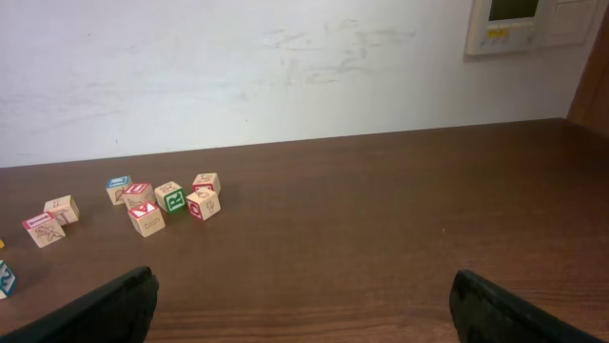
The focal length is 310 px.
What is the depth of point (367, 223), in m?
0.390
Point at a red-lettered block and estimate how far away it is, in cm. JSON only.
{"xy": [138, 194], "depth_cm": 43.5}
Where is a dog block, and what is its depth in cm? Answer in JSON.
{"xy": [117, 185], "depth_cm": 46.1}
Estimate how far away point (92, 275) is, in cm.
34.2
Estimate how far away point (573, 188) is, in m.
0.422
